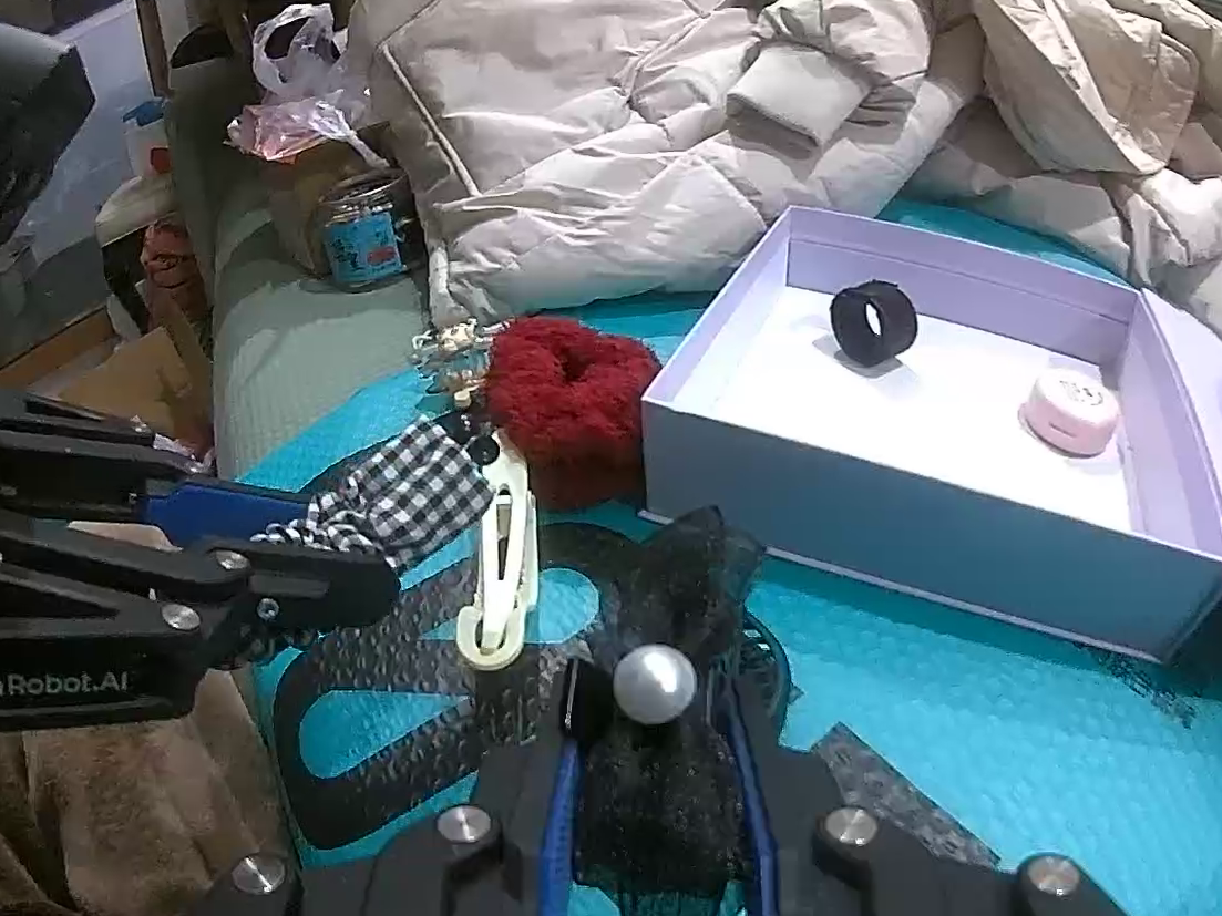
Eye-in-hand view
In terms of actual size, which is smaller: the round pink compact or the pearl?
the pearl

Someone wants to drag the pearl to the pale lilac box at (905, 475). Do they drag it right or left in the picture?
right

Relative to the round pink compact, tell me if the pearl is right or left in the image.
left

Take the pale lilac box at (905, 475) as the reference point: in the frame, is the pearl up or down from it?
down

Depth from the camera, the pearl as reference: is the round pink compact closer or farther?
farther

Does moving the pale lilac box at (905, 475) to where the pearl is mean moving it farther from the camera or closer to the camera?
closer

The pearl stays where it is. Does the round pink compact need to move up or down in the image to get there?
down

